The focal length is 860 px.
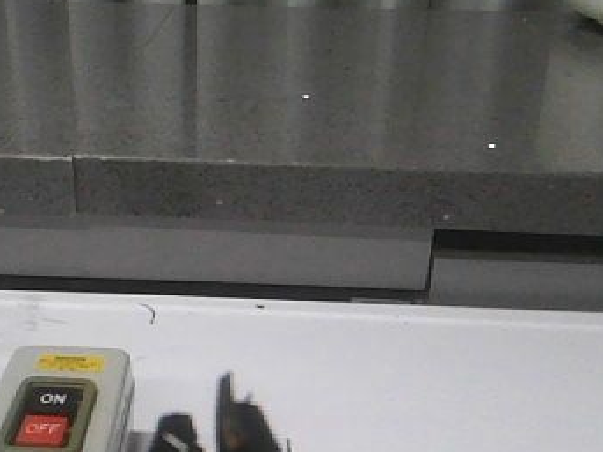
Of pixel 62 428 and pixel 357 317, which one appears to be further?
pixel 357 317

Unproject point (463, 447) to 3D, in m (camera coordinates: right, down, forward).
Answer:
(0.077, 0.107, 0.431)

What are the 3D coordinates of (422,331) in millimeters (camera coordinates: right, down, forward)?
(72, 64, 535)

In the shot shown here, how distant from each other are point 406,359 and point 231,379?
0.341ft

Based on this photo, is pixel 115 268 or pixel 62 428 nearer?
pixel 62 428

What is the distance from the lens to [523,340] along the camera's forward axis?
53.4 cm

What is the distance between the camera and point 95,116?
597 mm

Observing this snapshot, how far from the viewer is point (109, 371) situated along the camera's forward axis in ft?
1.243

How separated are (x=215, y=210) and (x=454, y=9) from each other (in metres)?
0.682

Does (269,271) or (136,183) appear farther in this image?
(269,271)

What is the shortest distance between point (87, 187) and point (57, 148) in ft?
0.107

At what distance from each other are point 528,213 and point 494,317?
69mm

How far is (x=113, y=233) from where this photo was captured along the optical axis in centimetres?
54.1

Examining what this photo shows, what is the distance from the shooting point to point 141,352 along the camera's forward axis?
48.9 centimetres

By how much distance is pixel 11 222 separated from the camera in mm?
534

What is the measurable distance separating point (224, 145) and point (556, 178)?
0.198 metres

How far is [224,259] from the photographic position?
557 millimetres

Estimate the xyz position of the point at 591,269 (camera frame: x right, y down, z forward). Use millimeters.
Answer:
(179, 28, 568)

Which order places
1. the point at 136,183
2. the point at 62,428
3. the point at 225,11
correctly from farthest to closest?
the point at 225,11 → the point at 136,183 → the point at 62,428

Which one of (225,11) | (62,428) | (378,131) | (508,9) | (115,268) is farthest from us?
(508,9)

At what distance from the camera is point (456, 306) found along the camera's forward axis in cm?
56.8

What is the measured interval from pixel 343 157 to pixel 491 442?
0.190 m

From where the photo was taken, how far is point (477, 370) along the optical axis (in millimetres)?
498
